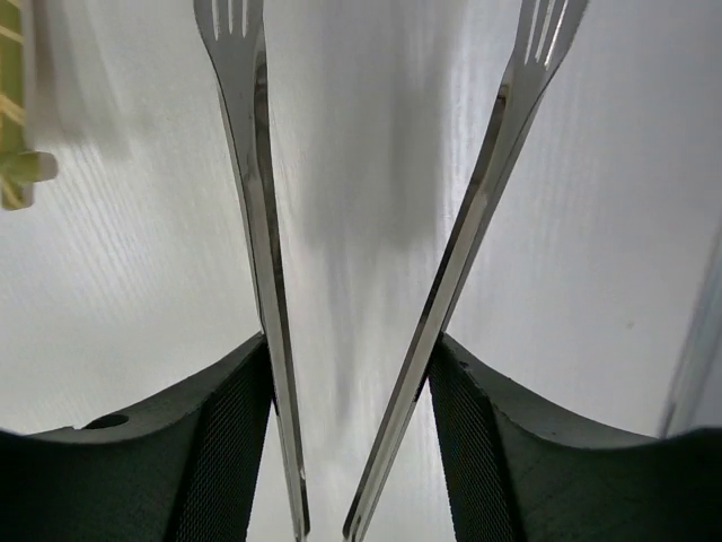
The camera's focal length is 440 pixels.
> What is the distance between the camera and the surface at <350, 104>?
0.151 m, roughly.
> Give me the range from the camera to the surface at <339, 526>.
0.266 m.
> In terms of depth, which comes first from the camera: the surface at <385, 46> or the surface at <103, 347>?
The surface at <385, 46> sits closer.
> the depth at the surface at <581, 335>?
Estimated at 0.196 m.
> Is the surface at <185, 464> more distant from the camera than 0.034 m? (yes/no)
yes
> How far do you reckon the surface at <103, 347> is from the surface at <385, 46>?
Looks like 0.178 m.
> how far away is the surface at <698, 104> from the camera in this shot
The depth is 0.149 m.
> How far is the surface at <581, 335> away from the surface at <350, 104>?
About 0.141 m apart.
